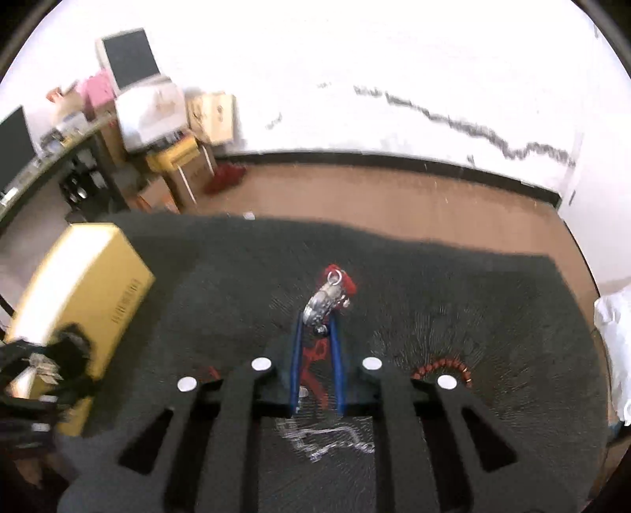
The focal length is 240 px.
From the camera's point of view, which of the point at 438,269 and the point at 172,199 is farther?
the point at 172,199

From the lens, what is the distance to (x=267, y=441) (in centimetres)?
16.5

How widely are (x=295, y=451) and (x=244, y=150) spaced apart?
171.8 centimetres

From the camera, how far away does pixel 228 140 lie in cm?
135.6

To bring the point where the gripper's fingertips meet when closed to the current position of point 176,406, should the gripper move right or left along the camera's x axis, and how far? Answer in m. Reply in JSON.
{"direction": "left", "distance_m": 0.044}

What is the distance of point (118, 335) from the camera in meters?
0.243

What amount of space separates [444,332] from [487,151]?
4.488ft

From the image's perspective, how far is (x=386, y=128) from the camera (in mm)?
1175

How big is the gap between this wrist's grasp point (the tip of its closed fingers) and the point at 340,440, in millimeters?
125

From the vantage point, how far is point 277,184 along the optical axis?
1.363 metres

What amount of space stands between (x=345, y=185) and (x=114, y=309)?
121.5 centimetres

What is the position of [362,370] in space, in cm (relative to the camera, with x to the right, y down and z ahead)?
(1.5, 3.8, 7.5)

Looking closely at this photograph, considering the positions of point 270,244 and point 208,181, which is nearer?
point 270,244

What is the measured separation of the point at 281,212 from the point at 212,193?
22.09 inches

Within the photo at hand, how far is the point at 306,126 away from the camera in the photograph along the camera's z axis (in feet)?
4.254

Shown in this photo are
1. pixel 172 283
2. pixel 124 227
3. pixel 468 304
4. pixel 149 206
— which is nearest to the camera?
pixel 468 304

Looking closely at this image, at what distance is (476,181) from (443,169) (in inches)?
9.17

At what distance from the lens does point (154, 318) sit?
265mm

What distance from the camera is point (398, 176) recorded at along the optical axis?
1.297 meters

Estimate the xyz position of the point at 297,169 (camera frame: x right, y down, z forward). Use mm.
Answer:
(-126, -571, 1471)

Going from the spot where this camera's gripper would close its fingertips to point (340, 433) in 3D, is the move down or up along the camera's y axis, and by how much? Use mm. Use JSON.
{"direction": "down", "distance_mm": 114}

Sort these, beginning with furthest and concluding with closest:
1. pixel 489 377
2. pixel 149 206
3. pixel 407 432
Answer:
1. pixel 149 206
2. pixel 489 377
3. pixel 407 432

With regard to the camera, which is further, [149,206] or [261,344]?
[149,206]

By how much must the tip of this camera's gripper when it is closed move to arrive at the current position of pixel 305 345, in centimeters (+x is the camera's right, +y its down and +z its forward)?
(-1.2, 5.0, 9.9)

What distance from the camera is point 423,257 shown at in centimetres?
29.2

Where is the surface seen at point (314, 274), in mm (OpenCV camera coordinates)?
(-3, 20, 292)

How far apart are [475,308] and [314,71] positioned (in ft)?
4.434
